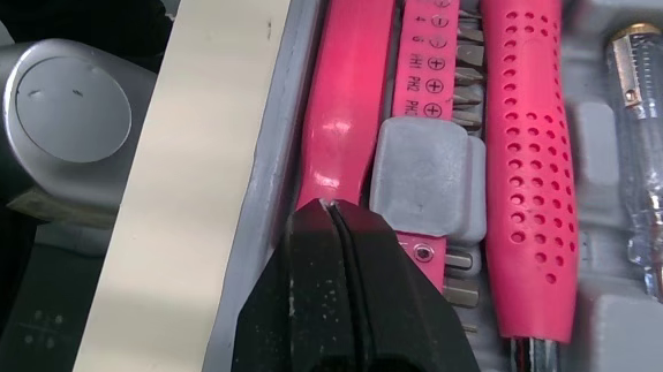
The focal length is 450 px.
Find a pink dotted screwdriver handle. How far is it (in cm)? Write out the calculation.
Position in the image: (530, 197)
Edge pixels: (488, 162), (571, 161)
Apparent size = √((571 - 488)² + (162 - 161)²) = 83 px
Actual size ≈ 2.0 cm
Depth = focal length · actual size / apparent size = 450 · 2.0 / 83 = 10.8 cm
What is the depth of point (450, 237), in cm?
10.7
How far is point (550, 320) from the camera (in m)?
0.097
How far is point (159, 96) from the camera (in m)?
0.149
